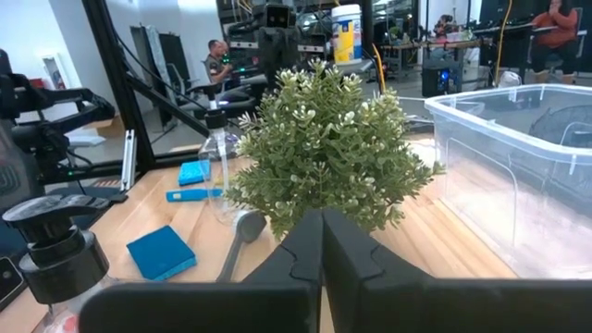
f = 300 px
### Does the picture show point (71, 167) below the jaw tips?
no

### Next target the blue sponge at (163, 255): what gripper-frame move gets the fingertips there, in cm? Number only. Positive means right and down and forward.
[-18.1, 18.8, 22.9]

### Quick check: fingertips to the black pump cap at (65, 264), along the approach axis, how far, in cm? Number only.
1.5

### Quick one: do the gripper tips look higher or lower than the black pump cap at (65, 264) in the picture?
higher

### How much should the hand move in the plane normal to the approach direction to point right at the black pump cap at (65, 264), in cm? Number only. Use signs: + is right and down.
[-11.4, 3.2]

